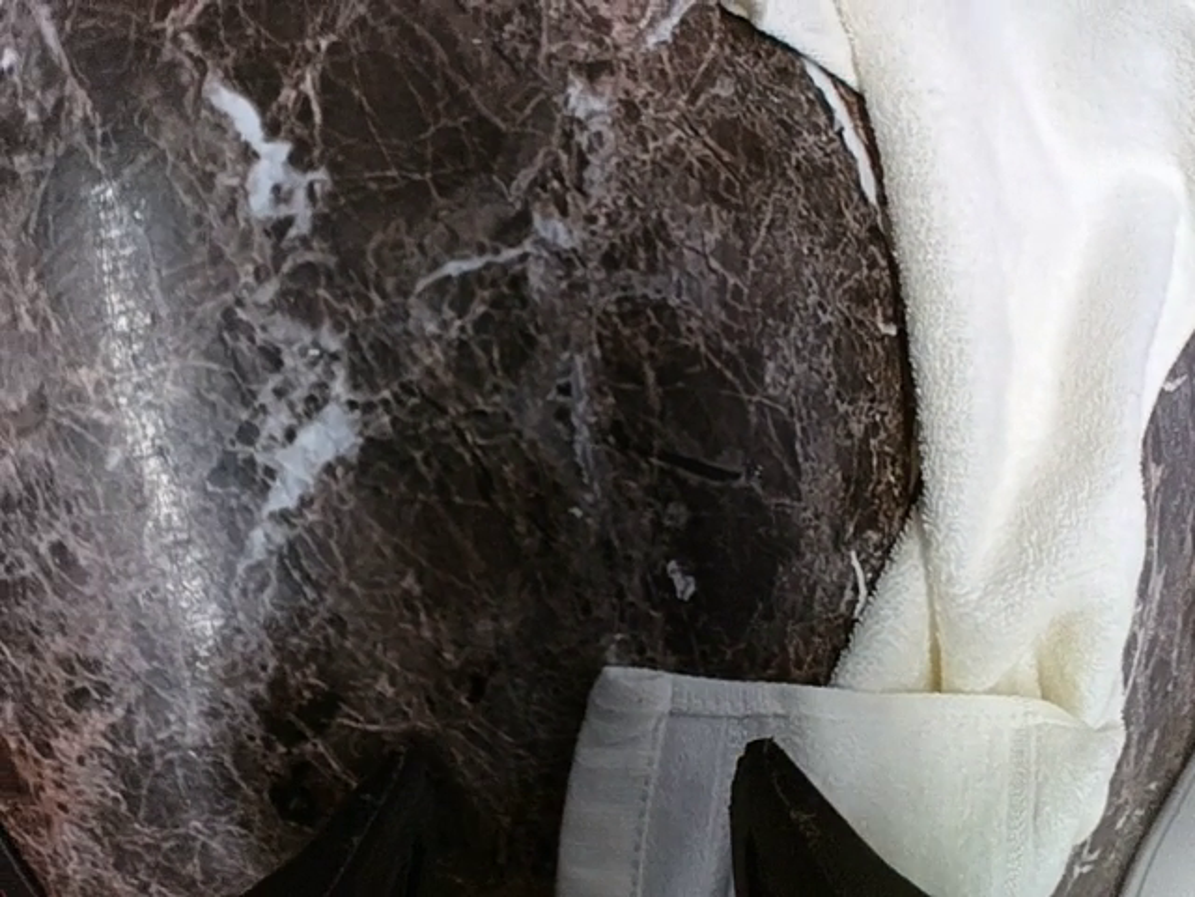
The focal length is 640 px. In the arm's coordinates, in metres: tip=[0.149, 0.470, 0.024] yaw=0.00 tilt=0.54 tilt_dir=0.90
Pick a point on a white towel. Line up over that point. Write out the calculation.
White towel: pixel (1035, 120)
Going straight down, the gripper lands at: (561, 746)
Gap right in the image ≈ 0.126 m
Gap up in the image ≈ 0.137 m
Image right, in the arm's axes = (cos(yaw), sin(yaw)) = (cos(0.00), sin(0.00)) = (1.000, 0.000)
Image up, in the arm's axes = (-sin(yaw), cos(yaw)) = (0.000, 1.000)
Move = gap right × image right + gap up × image up = 0.126 × (1.000, 0.000) + 0.137 × (0.000, 1.000) = (0.126, 0.137) m
New position = tip + move = (0.149, 0.470) + (0.126, 0.137) = (0.275, 0.607) m
Distance to move = √(0.126² + 0.137²) = 0.186 m
Lined up before moving (within 0.02 m)? 0.186 ≥ 0.02, so no
